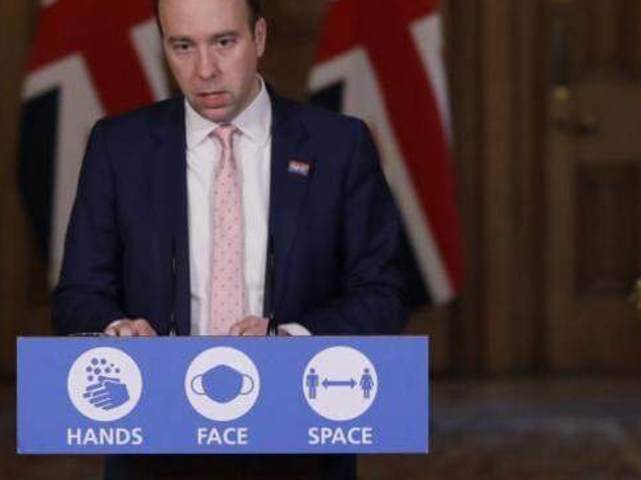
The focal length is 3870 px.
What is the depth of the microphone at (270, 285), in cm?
568.4
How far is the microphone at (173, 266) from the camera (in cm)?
568.4
